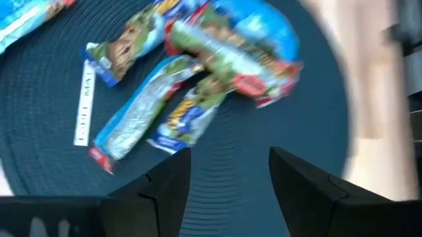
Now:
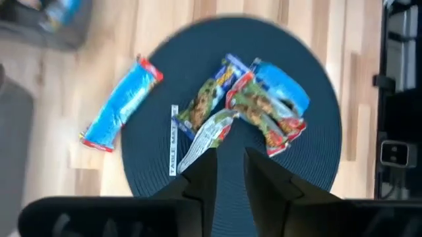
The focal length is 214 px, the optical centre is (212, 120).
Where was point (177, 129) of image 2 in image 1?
[95, 76]
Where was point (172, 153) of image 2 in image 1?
[83, 111]
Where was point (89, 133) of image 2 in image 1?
out of view
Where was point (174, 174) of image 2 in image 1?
[84, 143]
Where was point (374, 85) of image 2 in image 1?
[388, 41]
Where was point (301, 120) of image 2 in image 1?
[290, 66]
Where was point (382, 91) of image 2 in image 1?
[401, 48]
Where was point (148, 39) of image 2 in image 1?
out of view
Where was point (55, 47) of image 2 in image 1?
out of view
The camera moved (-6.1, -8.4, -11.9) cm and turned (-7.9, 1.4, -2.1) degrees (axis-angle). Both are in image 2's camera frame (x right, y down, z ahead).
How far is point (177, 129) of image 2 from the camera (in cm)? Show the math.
In image 1: (95, 76)
Lens distortion: small
Without the rotation = (95, 76) rotated by (7.9, -1.4, 2.1) degrees = (85, 39)
Disparity in x = 85 − 177 = -92 px
Pixels from centre = 85 − 212 = -127 px
Depth = (focal length × move right − pixels from centre × move ahead) / disparity = (214 × (-6.1) − (-127) × (-11.9)) / (-92) = (-1305.4 − 1511.3) / (-92) = -2816.7 / (-92) = 30.6 cm
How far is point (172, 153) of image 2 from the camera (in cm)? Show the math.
In image 1: (83, 111)
Lens distortion: small
Without the rotation = (83, 111) rotated by (7.9, -1.4, 2.1) degrees = (74, 76)
Disparity in x = 74 − 172 = -98 px
Pixels from centre = 74 − 212 = -138 px
Depth = (focal length × move right − pixels from centre × move ahead) / disparity = (214 × (-6.1) − (-138) × (-11.9)) / (-98) = (-1305.4 − 1642.2) / (-98) = -2947.6 / (-98) = 30.1 cm
